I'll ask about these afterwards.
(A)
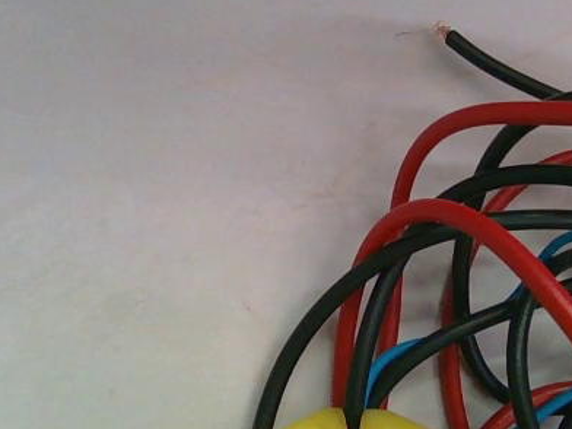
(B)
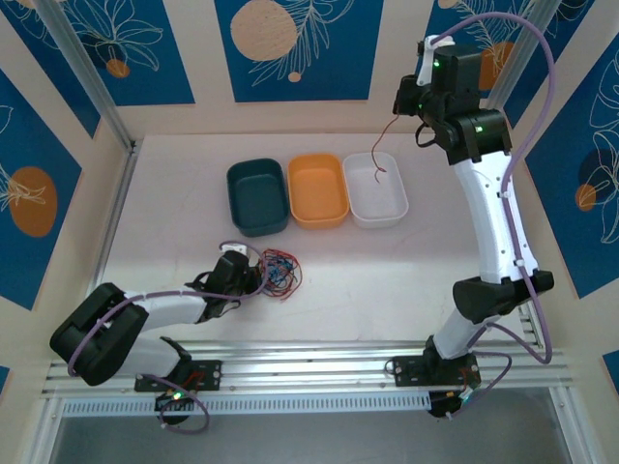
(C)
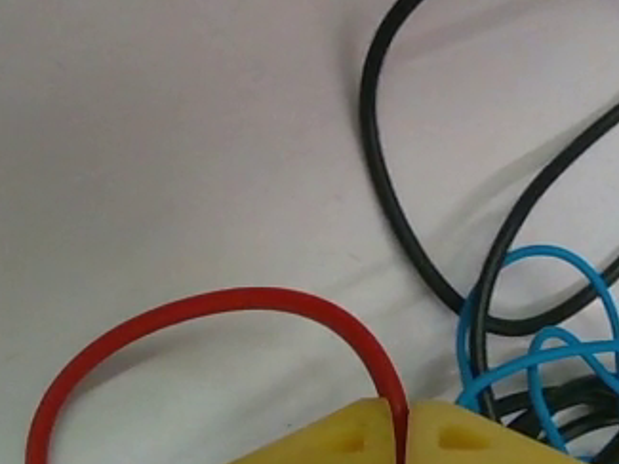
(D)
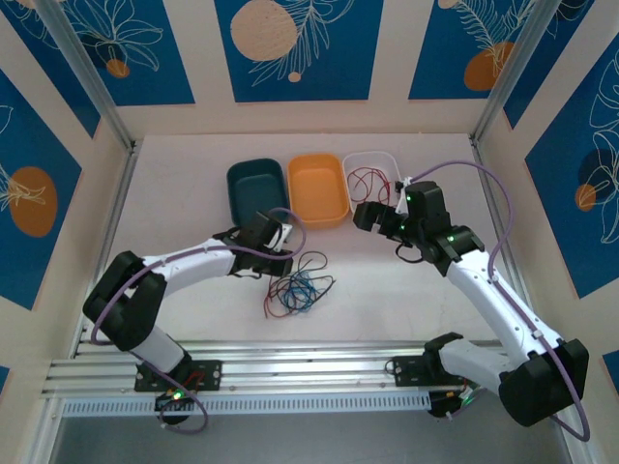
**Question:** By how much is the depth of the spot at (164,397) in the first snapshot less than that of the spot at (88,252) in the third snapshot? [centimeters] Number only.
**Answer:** 3.1

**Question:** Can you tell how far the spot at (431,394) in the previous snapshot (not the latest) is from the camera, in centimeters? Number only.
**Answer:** 14.1

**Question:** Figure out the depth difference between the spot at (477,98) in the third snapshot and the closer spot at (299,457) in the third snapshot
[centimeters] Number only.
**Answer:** 5.6

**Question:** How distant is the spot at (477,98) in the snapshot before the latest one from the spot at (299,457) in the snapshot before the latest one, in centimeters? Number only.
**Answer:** 8.0

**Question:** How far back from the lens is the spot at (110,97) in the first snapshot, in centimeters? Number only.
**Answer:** 10.1

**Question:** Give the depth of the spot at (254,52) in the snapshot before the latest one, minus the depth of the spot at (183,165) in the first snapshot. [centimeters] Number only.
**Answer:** 2.3

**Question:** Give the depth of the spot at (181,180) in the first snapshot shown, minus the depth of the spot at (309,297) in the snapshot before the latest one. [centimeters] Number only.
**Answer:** -2.1

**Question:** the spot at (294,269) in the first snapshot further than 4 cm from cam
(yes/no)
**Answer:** Yes

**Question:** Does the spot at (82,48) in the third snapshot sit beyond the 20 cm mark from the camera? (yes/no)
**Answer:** No

